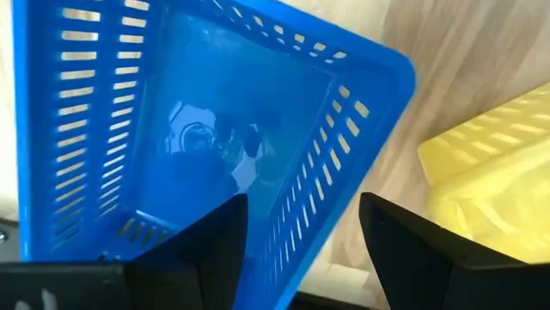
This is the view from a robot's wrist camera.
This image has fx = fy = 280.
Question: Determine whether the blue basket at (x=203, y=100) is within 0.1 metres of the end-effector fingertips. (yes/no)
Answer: yes

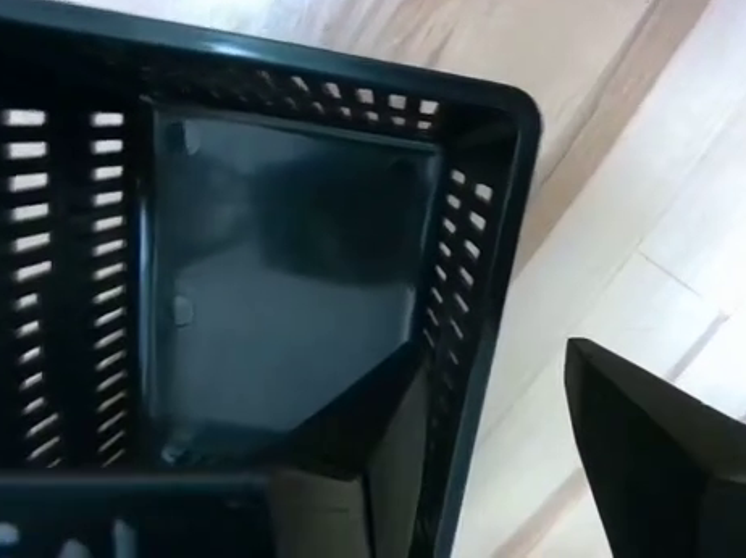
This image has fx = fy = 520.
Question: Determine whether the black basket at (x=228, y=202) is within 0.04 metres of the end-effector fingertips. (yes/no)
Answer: no

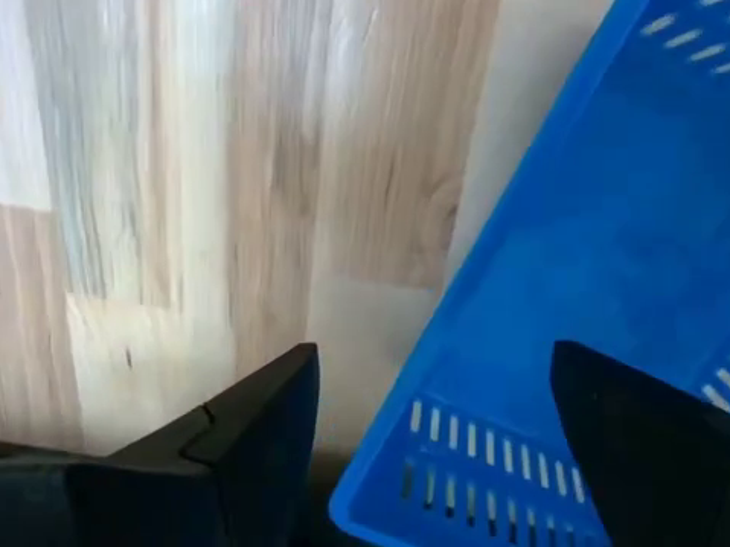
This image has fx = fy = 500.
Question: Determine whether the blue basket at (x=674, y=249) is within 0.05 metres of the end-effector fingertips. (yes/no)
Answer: no

